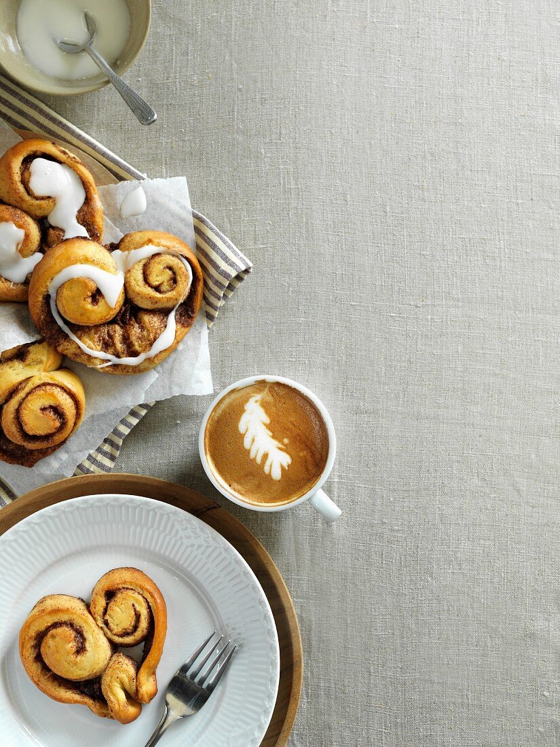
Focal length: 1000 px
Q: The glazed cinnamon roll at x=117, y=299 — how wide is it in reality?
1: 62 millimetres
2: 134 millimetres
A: 2
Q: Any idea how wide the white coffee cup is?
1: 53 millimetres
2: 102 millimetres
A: 2
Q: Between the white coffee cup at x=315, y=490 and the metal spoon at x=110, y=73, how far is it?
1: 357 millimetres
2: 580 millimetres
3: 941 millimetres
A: 1
